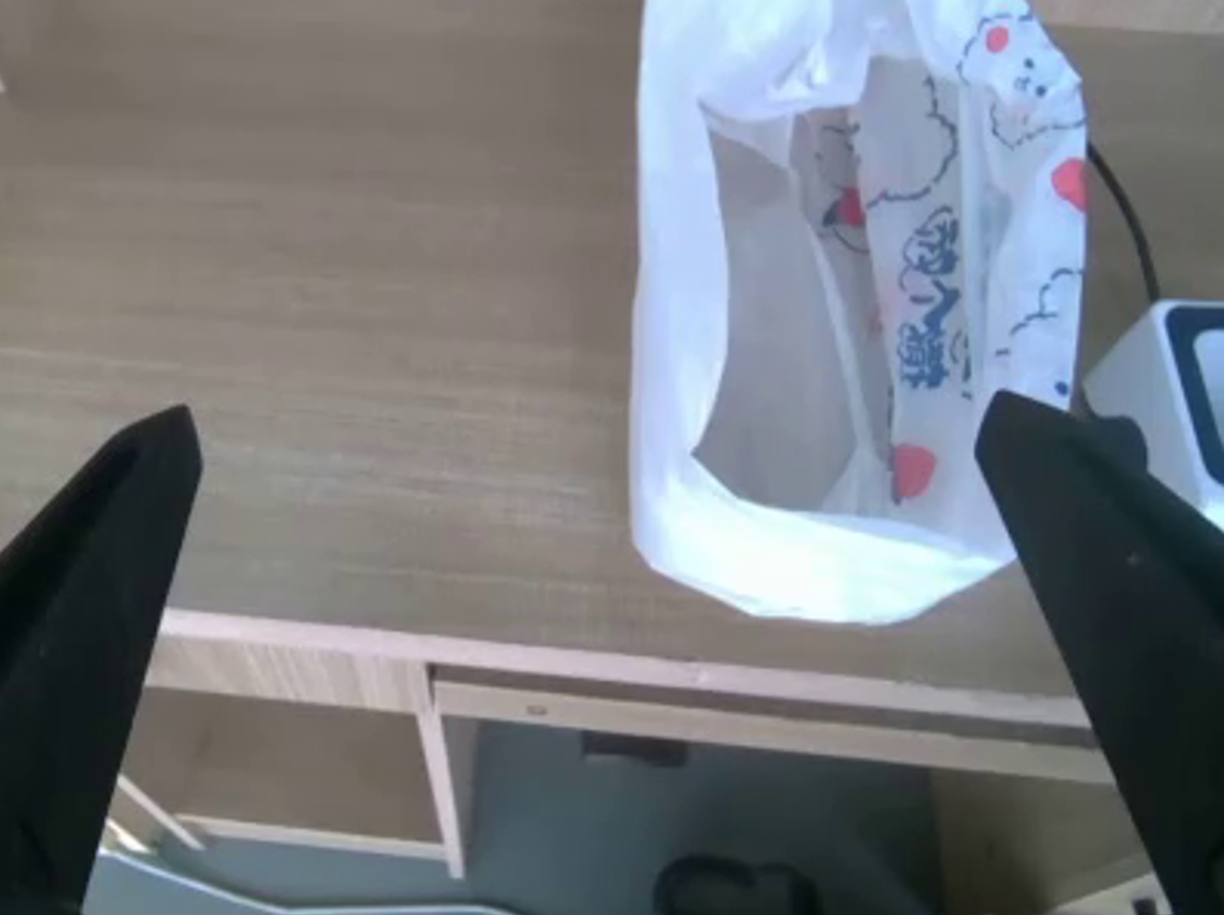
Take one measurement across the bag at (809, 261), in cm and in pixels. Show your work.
Physical size ≈ 17.7 cm
Opposite edges: (641, 257), (1079, 268)
Size in pixels = √((1079 - 641)² + (268 - 257)²) = 438 px
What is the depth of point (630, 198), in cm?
56.8
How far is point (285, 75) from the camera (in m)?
0.625
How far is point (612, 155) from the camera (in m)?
0.587
